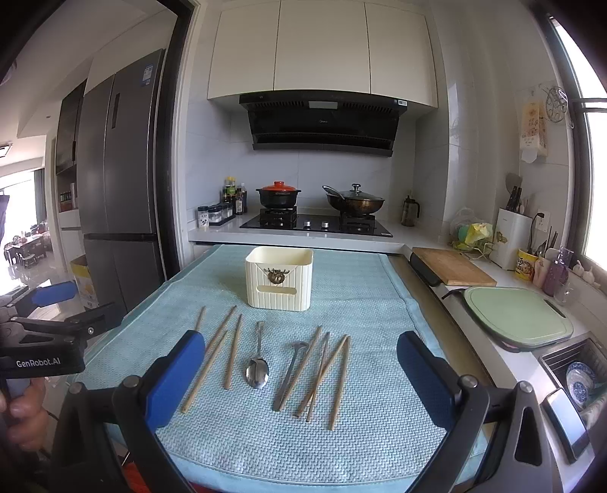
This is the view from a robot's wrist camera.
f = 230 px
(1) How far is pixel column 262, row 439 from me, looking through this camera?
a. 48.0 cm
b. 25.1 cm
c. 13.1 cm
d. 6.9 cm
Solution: b
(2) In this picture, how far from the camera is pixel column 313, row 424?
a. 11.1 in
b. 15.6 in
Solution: a
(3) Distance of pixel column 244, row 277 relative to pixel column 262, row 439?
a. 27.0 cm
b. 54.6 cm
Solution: b
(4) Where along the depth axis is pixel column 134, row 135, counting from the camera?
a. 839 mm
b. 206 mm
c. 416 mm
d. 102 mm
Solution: a
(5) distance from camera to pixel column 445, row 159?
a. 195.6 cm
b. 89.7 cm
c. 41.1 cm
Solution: b
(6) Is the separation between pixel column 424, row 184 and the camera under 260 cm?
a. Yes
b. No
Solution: a
